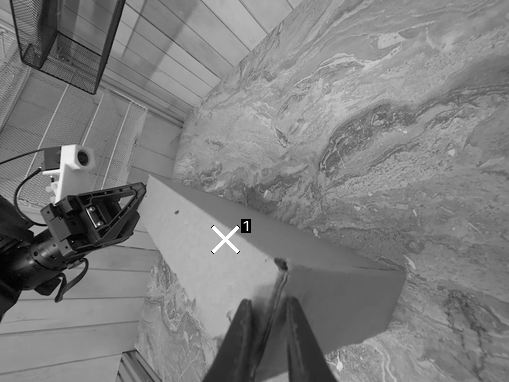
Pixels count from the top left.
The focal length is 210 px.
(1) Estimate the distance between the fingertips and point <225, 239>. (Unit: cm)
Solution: 4.4 cm
